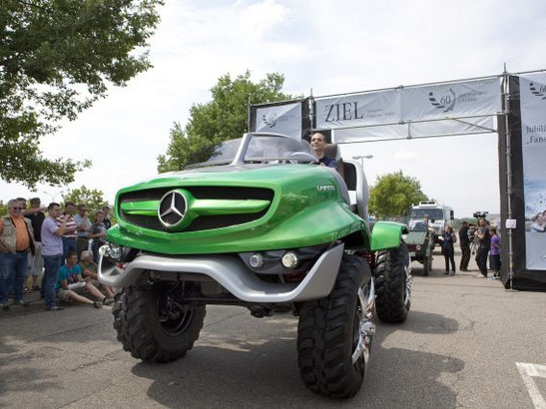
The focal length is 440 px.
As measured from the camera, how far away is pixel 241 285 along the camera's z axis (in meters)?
2.84

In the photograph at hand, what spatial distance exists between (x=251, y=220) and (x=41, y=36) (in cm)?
738

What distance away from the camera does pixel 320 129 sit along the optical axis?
1316 centimetres

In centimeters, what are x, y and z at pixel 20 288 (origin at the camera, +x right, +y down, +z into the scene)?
(-412, 138, 714)

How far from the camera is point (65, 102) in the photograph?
1047 cm

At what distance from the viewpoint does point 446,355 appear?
4549mm

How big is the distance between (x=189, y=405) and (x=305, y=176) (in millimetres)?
1862

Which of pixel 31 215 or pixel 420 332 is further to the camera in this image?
pixel 31 215

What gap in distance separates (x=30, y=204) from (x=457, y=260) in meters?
18.6

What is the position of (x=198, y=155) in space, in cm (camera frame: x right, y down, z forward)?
(-78, -52, 461)

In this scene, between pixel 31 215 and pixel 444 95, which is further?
pixel 444 95

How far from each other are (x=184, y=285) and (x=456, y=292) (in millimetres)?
7719

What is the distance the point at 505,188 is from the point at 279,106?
6.68 meters

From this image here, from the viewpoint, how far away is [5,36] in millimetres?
8344

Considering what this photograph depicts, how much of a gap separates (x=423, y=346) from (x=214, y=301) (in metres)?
2.68

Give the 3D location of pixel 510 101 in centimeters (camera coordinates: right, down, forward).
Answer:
(553, -241, 1048)

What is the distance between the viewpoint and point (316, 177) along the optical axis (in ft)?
11.3

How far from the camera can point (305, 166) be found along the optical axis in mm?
3699

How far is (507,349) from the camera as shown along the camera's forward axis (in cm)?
485

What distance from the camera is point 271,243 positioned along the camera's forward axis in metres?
2.90

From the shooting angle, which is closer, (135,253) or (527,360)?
(135,253)

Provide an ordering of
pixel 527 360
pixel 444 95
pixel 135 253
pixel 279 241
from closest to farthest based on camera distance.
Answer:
1. pixel 279 241
2. pixel 135 253
3. pixel 527 360
4. pixel 444 95

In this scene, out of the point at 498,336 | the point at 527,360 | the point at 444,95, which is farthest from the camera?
the point at 444,95
